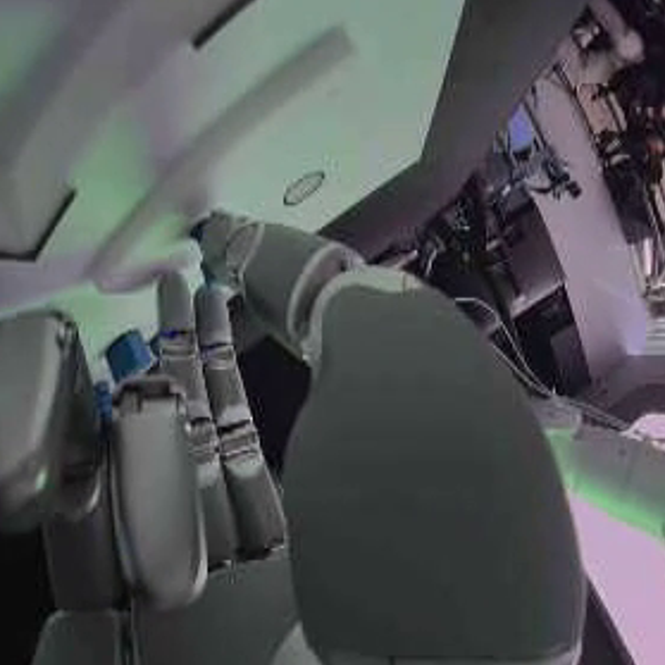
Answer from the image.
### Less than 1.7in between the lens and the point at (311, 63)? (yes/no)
no

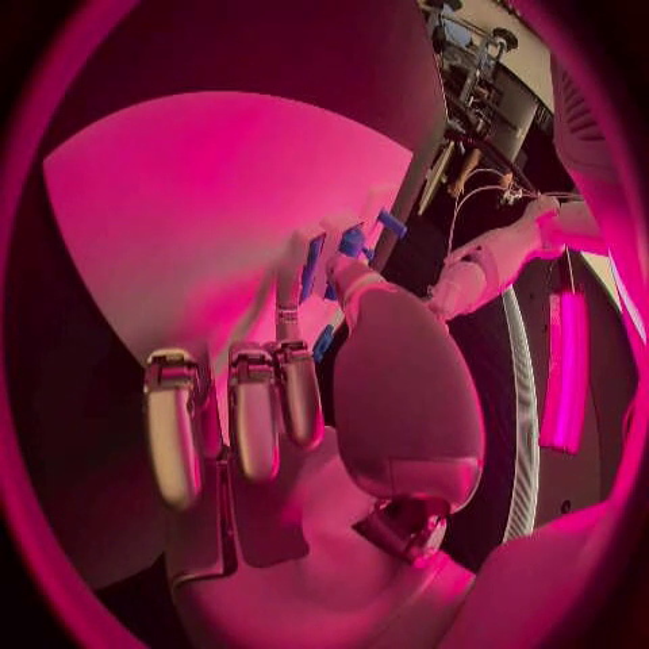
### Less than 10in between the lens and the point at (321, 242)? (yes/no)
yes

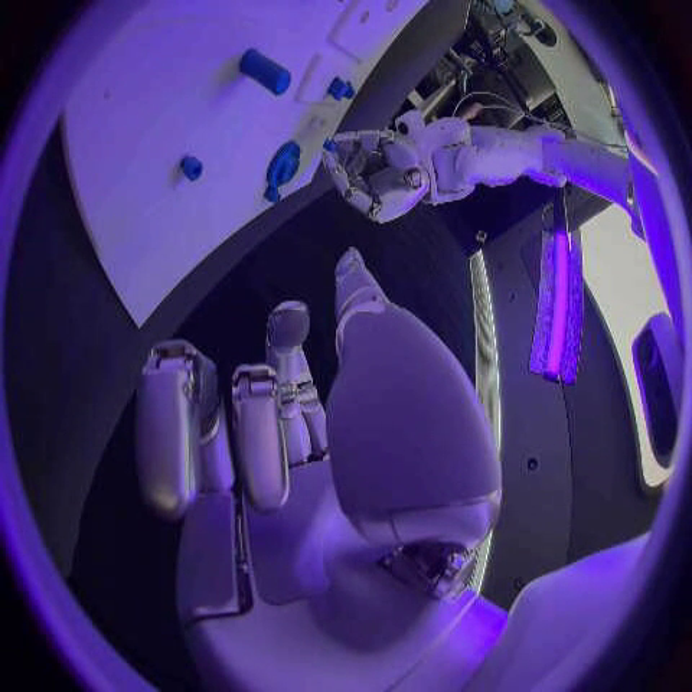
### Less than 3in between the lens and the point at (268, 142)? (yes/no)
no

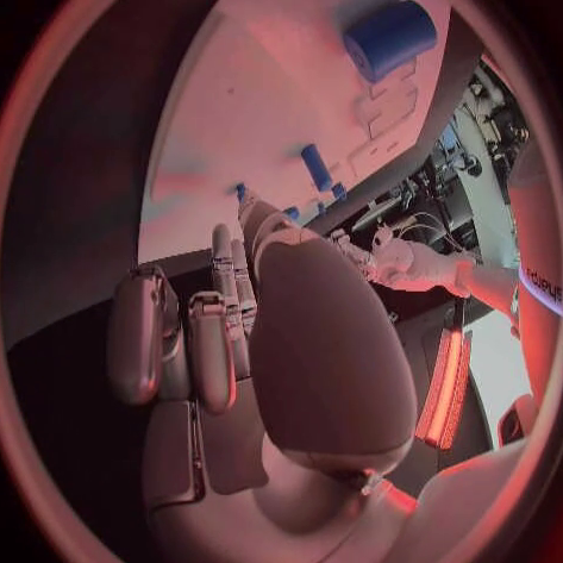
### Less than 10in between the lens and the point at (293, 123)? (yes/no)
yes

